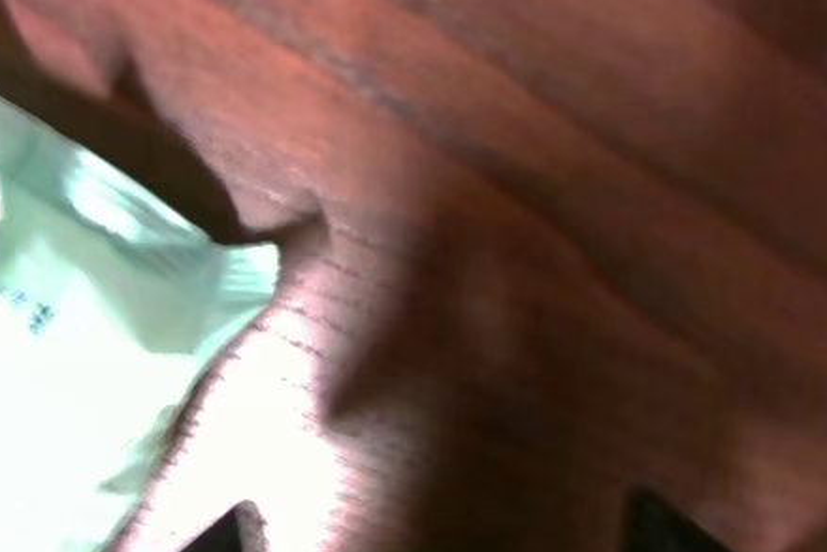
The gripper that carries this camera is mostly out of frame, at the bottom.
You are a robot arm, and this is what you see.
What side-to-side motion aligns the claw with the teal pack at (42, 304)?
About 52 millimetres left, I think.
